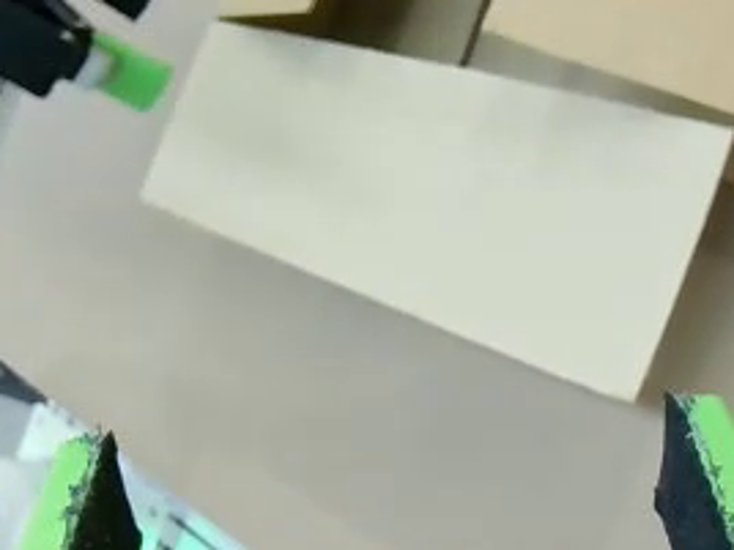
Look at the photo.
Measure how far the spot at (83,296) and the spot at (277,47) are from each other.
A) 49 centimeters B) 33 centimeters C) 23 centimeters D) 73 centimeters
B)
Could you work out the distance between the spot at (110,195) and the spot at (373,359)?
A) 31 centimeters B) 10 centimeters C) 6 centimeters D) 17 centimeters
A)
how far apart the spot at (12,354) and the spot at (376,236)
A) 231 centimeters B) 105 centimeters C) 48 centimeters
C)
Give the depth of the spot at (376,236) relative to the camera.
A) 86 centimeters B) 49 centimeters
B)
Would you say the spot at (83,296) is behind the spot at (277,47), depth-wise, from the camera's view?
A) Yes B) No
A)
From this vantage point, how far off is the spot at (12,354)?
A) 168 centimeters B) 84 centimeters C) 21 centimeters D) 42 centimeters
B)
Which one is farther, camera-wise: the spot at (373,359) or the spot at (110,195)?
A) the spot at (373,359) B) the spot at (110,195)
B)
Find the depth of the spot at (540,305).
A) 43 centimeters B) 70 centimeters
A)
